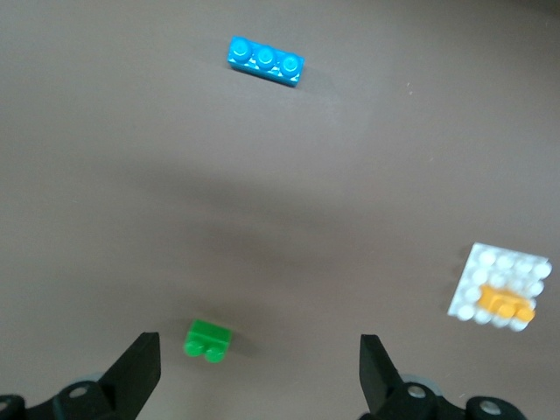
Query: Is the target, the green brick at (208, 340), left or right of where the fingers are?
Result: Left.
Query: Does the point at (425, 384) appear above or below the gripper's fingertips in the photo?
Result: Below.
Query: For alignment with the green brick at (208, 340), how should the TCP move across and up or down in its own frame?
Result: Left by 0.103 m, down by 0.162 m.
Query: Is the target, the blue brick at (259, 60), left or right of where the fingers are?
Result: Left.
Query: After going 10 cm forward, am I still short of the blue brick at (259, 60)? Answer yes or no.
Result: Yes.
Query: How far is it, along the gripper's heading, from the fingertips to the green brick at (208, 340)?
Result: 0.339 m.
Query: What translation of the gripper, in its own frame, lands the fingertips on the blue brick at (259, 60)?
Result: Left by 0.019 m, up by 0.227 m, forward by 0.272 m.
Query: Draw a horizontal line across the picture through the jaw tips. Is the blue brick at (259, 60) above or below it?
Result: Above.
